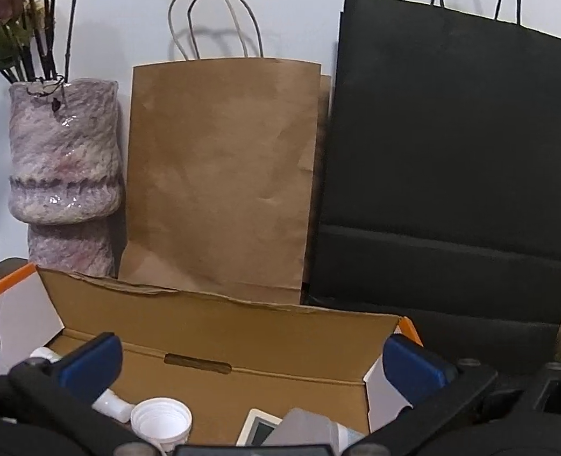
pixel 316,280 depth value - 341 mm
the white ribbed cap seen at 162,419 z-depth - 234 mm
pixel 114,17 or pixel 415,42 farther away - pixel 114,17
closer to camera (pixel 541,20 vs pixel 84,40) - pixel 541,20
